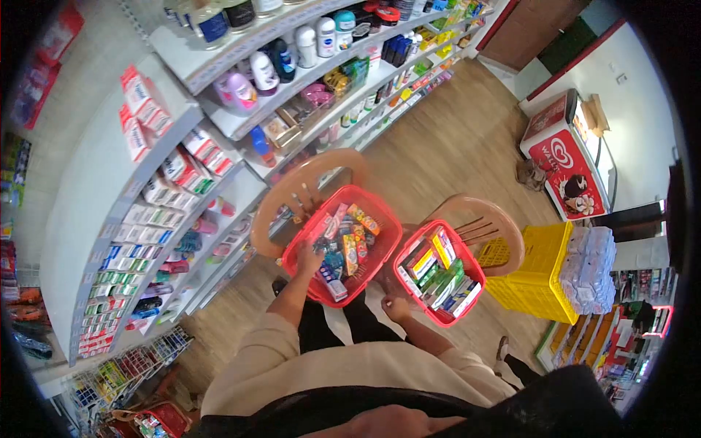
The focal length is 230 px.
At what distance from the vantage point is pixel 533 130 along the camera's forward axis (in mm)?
1422

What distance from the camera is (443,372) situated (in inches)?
9.32

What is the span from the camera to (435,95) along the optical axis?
5.002ft

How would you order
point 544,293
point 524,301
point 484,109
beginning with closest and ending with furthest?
point 544,293 < point 524,301 < point 484,109

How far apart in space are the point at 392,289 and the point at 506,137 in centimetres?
178.8

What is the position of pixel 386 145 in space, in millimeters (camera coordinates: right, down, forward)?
(310, -485, 1458)

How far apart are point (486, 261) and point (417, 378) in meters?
1.404

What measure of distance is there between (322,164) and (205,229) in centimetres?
42.4

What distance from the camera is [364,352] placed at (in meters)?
0.294

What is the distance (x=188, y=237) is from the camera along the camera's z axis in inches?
22.61

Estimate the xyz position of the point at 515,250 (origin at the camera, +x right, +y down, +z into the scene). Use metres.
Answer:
(0.613, 0.117, 0.607)

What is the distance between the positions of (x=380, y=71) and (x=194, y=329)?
1890 millimetres

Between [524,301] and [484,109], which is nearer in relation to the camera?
[524,301]

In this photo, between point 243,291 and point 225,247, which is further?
point 243,291

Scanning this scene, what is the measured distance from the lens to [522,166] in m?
1.439

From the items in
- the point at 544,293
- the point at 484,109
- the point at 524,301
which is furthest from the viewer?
the point at 484,109

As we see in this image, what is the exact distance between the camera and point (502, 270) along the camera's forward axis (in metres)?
0.721

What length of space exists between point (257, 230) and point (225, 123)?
308 millimetres

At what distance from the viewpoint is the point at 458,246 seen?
0.815 metres

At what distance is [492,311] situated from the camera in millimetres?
1290

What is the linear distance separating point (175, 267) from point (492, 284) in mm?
1750

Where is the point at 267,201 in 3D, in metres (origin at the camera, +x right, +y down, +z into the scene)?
(-0.192, -0.043, 0.569)
